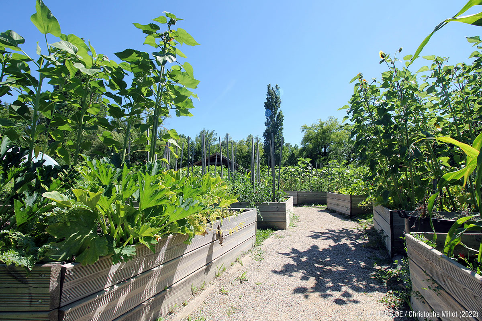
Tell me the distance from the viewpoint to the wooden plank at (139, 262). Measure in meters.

2.72 m.

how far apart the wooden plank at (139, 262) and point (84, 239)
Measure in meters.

0.62 m.

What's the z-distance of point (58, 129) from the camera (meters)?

3.17 m.

